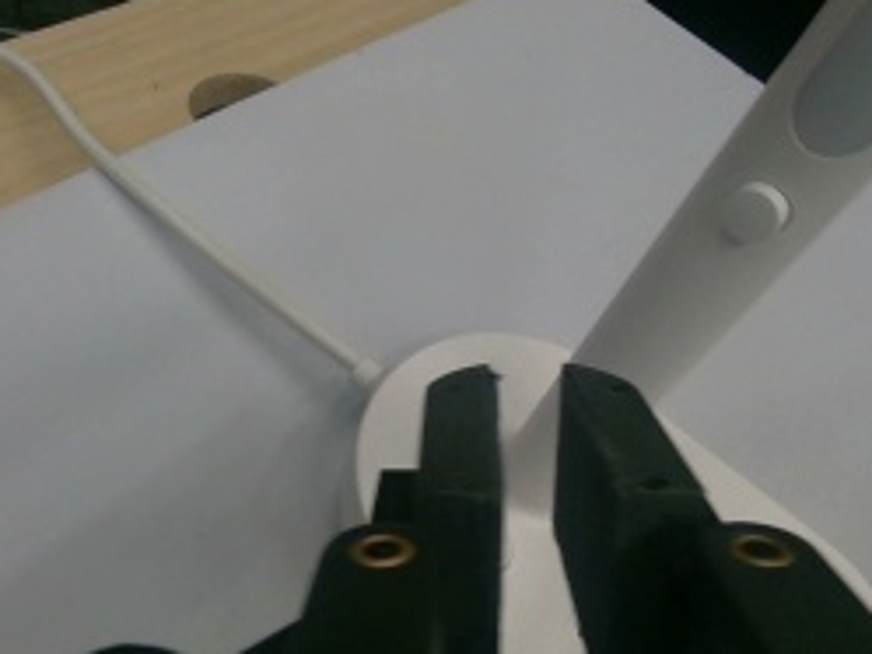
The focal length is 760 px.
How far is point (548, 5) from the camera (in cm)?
40.8
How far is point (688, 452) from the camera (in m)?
0.233
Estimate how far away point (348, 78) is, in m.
0.331
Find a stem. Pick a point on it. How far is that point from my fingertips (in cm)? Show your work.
Where the fingertips would meet: at (520, 432), depth ≈ 11.4 cm
Stem: at (768, 208), depth ≈ 11.8 cm
Forward = object depth − fingertip depth = 11.8 − 11.4 = 0.4 cm
Right of the fingertips ≈ 3.9 cm
Down from the fingertips ≈ -3.4 cm
Total distance = √(forward² + right² + down²) = √(0.4² + 3.9² + (-3.4)²) = 5.2 cm
